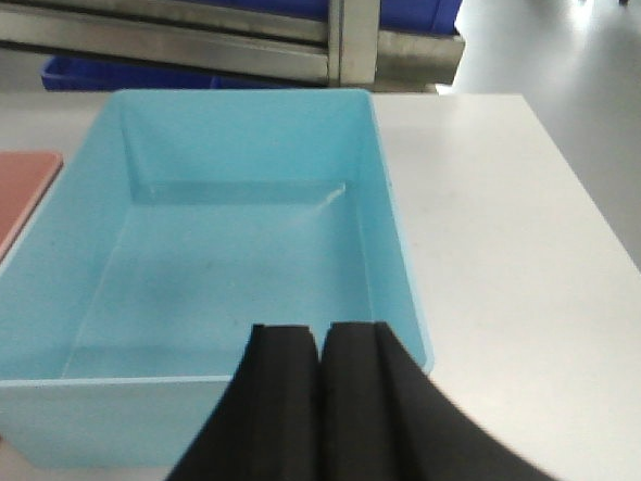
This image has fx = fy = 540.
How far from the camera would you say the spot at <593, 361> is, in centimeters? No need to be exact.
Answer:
about 41 centimeters
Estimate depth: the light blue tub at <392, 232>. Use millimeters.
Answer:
about 358 millimeters
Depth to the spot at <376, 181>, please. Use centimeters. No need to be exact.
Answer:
about 43 centimeters
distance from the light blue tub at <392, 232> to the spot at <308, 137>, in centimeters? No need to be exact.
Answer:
about 20 centimeters
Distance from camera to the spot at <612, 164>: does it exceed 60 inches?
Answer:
yep
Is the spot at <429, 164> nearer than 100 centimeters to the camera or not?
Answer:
yep
